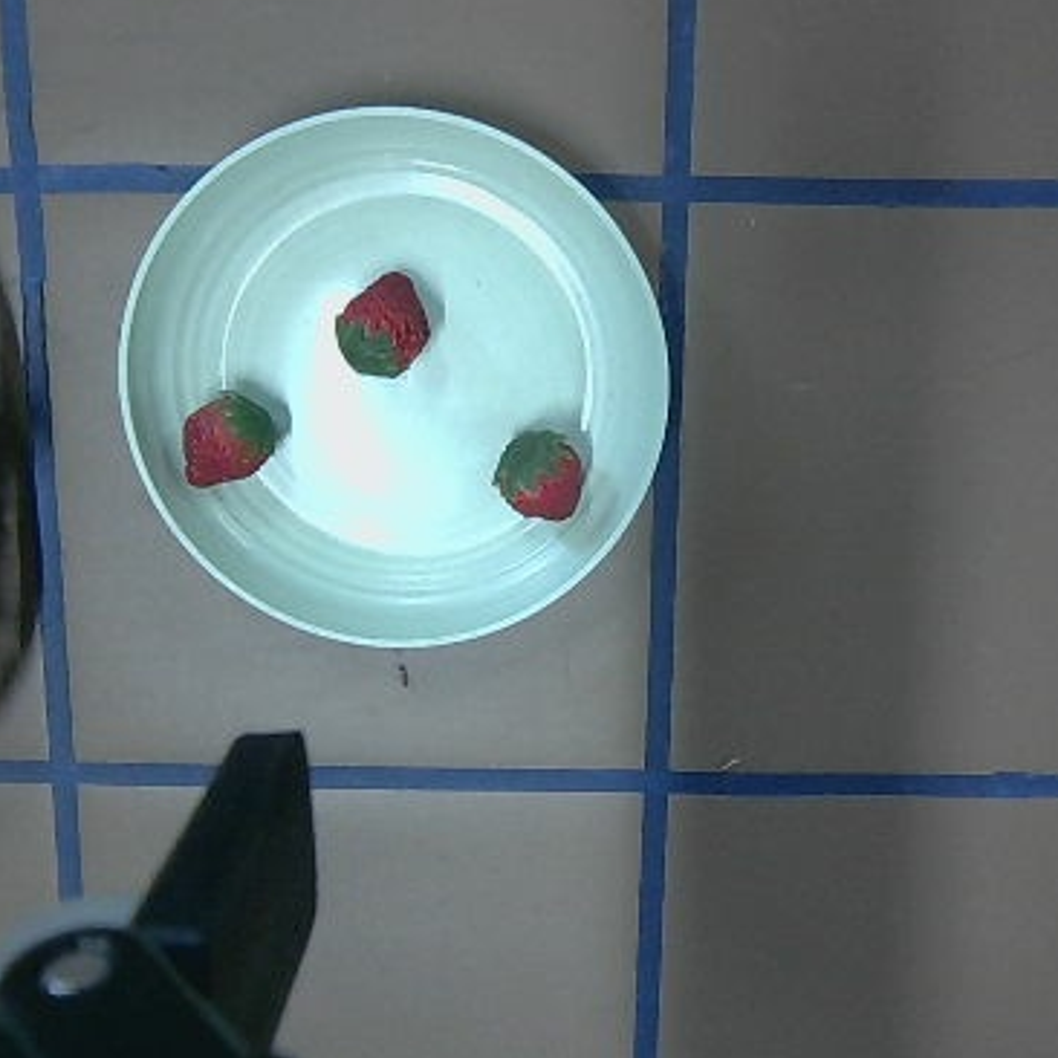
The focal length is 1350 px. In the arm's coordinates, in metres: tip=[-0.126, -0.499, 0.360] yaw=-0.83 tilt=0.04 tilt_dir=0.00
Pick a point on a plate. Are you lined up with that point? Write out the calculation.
Plate: at (232, 559)
Going straight down, the gripper lands at: (643, 380)
Offset right in the image: about -0.154 m
Offset up in the image: about -0.064 m
Image right, in the arm's axes = (cos(yaw), sin(yaw)) = (cos(-0.83), sin(-0.83)) = (0.675, -0.738)
Image up, in the arm's axes = (-sin(yaw), cos(yaw)) = (0.738, 0.675)
Move = offset right * image right + offset up * image up = -0.154 * (0.675, -0.738) + (-0.064) * (0.738, 0.675) = (-0.151, 0.070) m
Target = tip + move = (-0.126, -0.499) + (-0.151, 0.070) = (-0.277, -0.429) m
Distance to move = sqrt((-0.151)^2 + 0.070^2) = 0.166 m
Lined up (within 0.02 m)? 0.166 >= 0.02, so no
